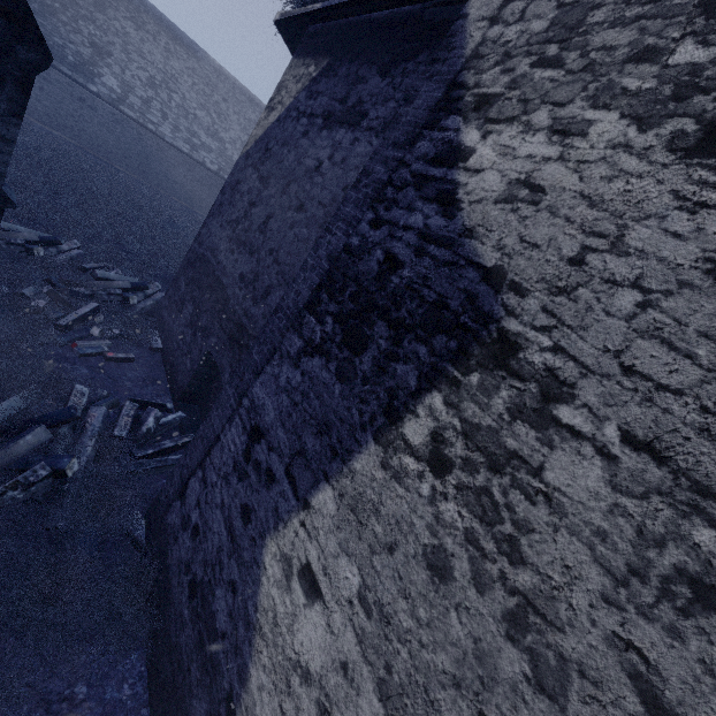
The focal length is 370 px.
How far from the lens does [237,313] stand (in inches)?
239

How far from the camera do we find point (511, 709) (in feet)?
5.09

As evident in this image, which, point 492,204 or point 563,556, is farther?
point 492,204

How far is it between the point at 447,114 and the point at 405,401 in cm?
228

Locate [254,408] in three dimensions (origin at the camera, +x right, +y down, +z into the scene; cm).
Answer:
(-100, 48, 358)

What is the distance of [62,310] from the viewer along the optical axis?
22.0ft

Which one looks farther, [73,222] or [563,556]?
[73,222]

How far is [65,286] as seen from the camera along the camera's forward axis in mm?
7279

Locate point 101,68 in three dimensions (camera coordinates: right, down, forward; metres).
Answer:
(-14.28, -16.17, 20.29)

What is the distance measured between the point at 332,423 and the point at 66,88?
1061 inches

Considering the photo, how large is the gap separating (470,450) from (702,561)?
936 millimetres

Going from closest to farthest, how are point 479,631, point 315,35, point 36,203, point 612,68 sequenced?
point 479,631
point 612,68
point 315,35
point 36,203

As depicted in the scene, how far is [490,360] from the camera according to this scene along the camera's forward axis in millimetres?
2048

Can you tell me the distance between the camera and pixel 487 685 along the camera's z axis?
1634 mm

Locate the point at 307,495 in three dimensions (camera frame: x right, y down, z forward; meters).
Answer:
(-0.37, 1.02, 2.74)

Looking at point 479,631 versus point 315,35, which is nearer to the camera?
point 479,631

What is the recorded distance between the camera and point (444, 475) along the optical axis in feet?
6.70

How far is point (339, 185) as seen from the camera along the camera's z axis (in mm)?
4955

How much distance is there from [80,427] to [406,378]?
4957 millimetres

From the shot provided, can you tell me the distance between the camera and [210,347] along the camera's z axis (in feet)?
21.3

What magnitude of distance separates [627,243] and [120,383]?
24.4 ft

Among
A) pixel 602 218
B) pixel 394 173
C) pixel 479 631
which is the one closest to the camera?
pixel 479 631

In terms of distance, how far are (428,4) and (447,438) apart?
5.64 m
